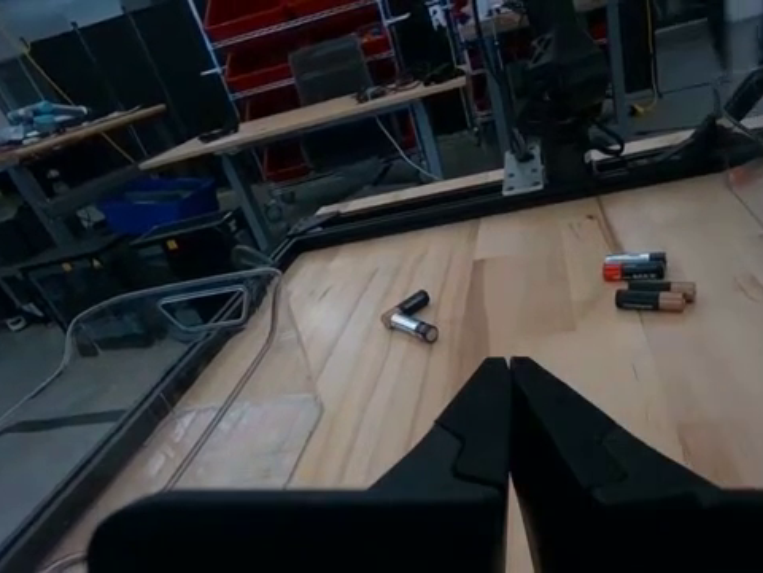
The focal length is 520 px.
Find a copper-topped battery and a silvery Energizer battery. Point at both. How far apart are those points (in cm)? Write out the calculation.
Copper-topped battery: pixel (631, 300), depth ≈ 39.5 cm
Silvery Energizer battery: pixel (406, 323), depth ≈ 44.2 cm
Gap across the image ≈ 17.9 cm
Depth gap = 44.2 − 39.5 = 4.7 cm
Distance = √(gap across the image² + depth gap²) = √(17.9² + 4.7²) = 18.5 cm
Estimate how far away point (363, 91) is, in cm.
298.8
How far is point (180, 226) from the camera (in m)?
2.343
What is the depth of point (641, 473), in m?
0.060
